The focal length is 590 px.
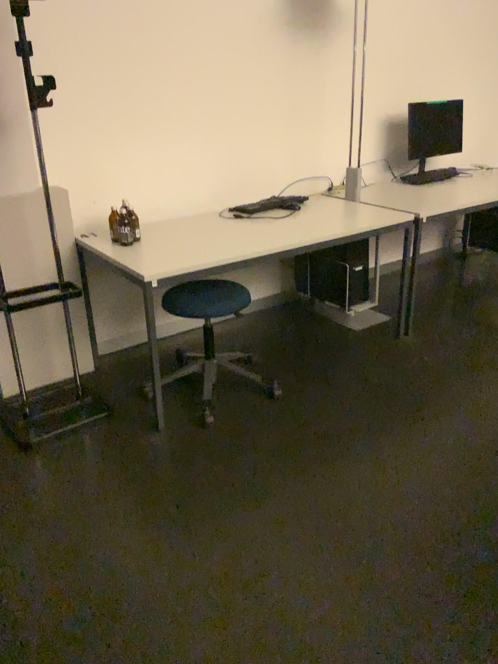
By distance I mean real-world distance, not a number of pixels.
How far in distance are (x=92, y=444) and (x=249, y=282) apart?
5.53ft

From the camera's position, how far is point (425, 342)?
10.9ft

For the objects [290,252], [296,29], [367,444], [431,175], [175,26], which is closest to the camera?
[367,444]

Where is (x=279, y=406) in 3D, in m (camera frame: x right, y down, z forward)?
(0.15, 0.35, 2.77)

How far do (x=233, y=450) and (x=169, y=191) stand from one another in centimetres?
155

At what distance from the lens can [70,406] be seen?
2.77m

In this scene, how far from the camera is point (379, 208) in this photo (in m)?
3.31

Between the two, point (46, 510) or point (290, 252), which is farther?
point (290, 252)

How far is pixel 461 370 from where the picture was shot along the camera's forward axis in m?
3.02

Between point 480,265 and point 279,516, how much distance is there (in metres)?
3.12

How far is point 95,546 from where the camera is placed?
1.97 m

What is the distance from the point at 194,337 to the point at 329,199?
3.76ft

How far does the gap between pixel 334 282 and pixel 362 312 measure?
257 mm

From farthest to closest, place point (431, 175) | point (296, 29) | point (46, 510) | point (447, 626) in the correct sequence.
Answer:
point (431, 175) > point (296, 29) > point (46, 510) > point (447, 626)

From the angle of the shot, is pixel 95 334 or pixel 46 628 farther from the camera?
pixel 95 334

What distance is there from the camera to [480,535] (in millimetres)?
1969

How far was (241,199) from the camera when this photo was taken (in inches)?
140

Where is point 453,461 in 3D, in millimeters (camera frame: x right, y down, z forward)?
(812, 513, 2334)

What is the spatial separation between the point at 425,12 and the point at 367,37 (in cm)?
52

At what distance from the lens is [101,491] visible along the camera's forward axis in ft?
7.30

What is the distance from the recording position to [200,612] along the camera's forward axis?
1.73 meters

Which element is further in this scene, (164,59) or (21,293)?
(164,59)

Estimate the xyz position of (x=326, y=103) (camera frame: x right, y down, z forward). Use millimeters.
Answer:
(496, -1462, 3709)
